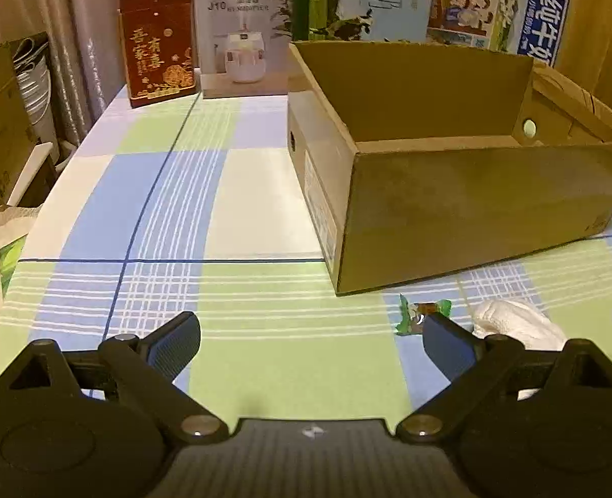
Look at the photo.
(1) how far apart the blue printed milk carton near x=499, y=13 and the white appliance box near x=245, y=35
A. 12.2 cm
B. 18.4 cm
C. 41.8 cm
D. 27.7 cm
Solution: C
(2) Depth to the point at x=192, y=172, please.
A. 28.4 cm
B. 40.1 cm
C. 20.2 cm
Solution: B
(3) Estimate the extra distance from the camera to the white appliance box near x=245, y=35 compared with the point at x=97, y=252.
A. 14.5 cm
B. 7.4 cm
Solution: A
